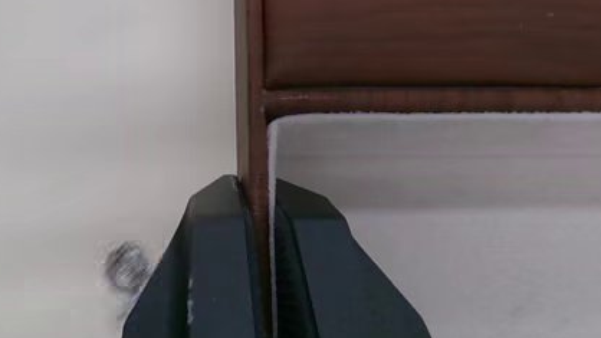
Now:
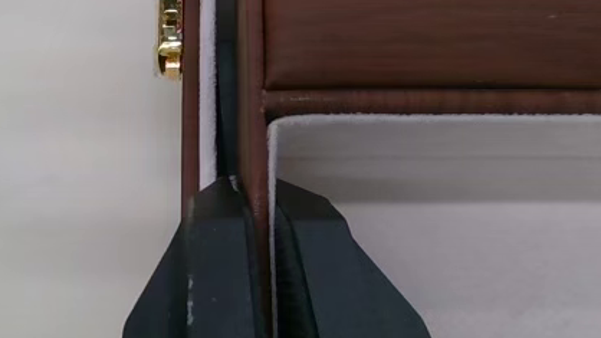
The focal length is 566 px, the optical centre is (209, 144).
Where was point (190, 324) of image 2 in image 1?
on the gripper
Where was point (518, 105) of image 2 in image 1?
on the gripper
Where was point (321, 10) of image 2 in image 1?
moved
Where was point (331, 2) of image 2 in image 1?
moved
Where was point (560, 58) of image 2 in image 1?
moved
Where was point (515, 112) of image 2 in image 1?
on the gripper
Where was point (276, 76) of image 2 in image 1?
moved
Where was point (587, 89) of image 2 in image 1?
on the gripper
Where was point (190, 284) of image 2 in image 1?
on the gripper
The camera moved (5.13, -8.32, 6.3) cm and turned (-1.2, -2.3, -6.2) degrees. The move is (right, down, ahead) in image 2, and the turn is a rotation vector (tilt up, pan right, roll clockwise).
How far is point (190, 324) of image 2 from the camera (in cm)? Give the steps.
Match in image 1: it moves with the camera, so can't triangulate
Depth ≈ 6.1 cm
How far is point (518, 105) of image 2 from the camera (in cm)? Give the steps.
Match in image 1: it moves with the camera, so can't triangulate
Depth ≈ 8.2 cm
